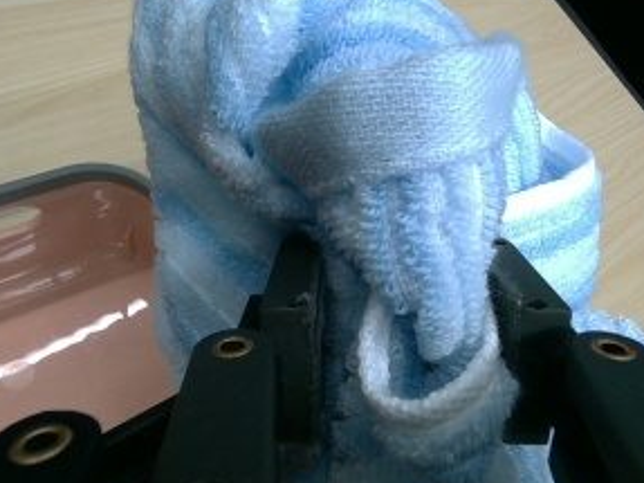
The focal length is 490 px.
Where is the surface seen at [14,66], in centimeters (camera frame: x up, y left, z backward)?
(12.2, 21.4, -35.0)

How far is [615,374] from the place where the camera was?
6.4 centimetres

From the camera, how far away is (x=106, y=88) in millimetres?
363

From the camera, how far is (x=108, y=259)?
0.307 meters

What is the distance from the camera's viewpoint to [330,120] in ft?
0.258

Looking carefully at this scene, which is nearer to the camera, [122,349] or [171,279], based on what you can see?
[171,279]

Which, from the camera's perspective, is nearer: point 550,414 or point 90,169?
point 550,414

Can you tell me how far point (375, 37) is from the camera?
0.302 ft

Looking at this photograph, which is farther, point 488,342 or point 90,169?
point 90,169

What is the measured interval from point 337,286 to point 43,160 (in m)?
0.308

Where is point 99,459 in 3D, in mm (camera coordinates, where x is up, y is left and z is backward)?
(-26, 27, -60)

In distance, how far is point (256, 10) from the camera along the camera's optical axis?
0.087 metres

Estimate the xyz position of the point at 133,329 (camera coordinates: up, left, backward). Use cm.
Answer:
(-5.3, 11.4, -30.2)

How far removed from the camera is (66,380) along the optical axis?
28.2 cm

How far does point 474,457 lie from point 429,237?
0.037 metres

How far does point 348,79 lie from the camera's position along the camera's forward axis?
76mm

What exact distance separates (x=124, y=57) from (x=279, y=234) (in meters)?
0.337

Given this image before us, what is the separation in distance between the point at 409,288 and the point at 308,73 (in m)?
0.045

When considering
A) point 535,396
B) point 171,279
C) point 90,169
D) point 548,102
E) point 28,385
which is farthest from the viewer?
point 548,102

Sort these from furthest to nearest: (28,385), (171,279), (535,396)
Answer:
(28,385) > (171,279) > (535,396)

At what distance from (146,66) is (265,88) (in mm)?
35

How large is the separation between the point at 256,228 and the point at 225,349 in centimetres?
3.8

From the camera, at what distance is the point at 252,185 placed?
95 millimetres
